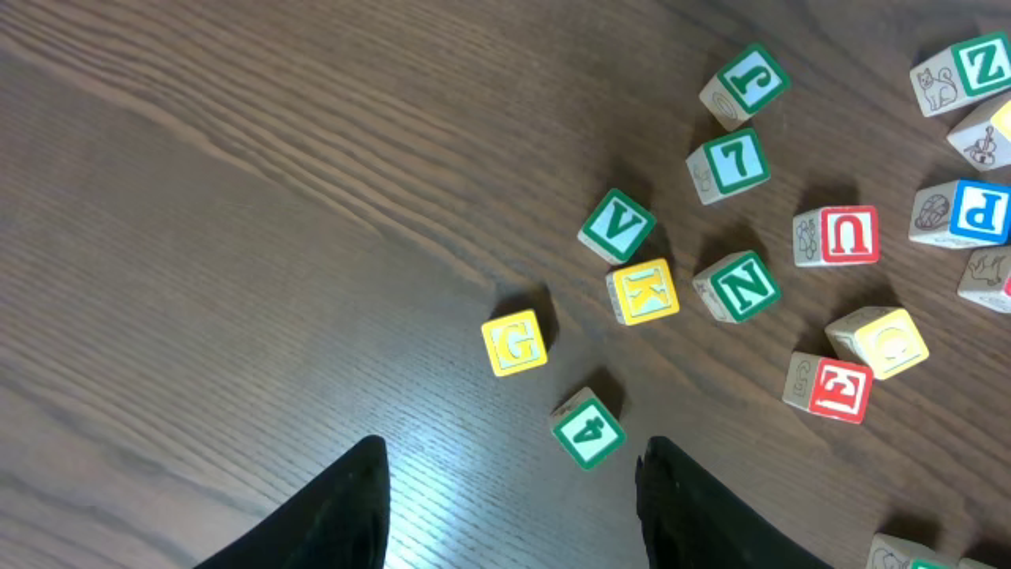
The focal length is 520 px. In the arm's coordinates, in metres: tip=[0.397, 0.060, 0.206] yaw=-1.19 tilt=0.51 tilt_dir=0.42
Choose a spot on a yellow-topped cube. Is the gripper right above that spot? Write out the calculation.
Yellow-topped cube: at (514, 340)
Going straight down, the gripper lands at: (515, 364)
Offset right in the picture ≈ 0.000 m
Offset up in the picture ≈ 0.013 m
Picture right, in the arm's axes = (cos(yaw), sin(yaw)) = (cos(-1.19), sin(-1.19)) = (0.372, -0.928)
Picture up, in the arm's axes = (-sin(yaw), cos(yaw)) = (0.928, 0.372)
Move = offset right × picture right + offset up × picture up = 0.000 × (0.372, -0.928) + 0.013 × (0.928, 0.372) = (0.012, 0.005) m
Target = tip + move = (0.397, 0.060) + (0.012, 0.005) = (0.409, 0.065) m
Length of the move = √(0.012² + 0.005²) = 0.013 m
Lined up (within 0.02 m)? 0.013 < 0.02, so yes
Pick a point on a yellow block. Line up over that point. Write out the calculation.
Yellow block: at (890, 340)
Going straight down, the gripper lands at: (515, 364)
Offset right in the picture ≈ 0.198 m
Offset up in the picture ≈ 0.015 m
Picture right, in the arm's axes = (cos(yaw), sin(yaw)) = (cos(-1.19), sin(-1.19)) = (0.372, -0.928)
Picture up, in the arm's axes = (-sin(yaw), cos(yaw)) = (0.928, 0.372)
Move = offset right × picture right + offset up × picture up = 0.198 × (0.372, -0.928) + 0.015 × (0.928, 0.372) = (0.088, -0.178) m
Target = tip + move = (0.397, 0.060) + (0.088, -0.178) = (0.485, -0.118) m
Length of the move = √(0.088² + (-0.178)²) = 0.199 m
Lined up to begin with (within 0.02 m)? 0.199 ≥ 0.02, so no
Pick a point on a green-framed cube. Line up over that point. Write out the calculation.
Green-framed cube: at (620, 223)
Going straight down, the gripper lands at: (515, 364)
Offset right in the picture ≈ 0.056 m
Offset up in the picture ≈ 0.076 m
Picture right, in the arm's axes = (cos(yaw), sin(yaw)) = (cos(-1.19), sin(-1.19)) = (0.372, -0.928)
Picture up, in the arm's axes = (-sin(yaw), cos(yaw)) = (0.928, 0.372)
Move = offset right × picture right + offset up × picture up = 0.056 × (0.372, -0.928) + 0.076 × (0.928, 0.372) = (0.091, -0.024) m
Target = tip + move = (0.397, 0.060) + (0.091, -0.024) = (0.488, 0.036) m
Length of the move = √(0.091² + (-0.024)²) = 0.094 m
Lined up to begin with (within 0.02 m)? 0.094 ≥ 0.02, so no
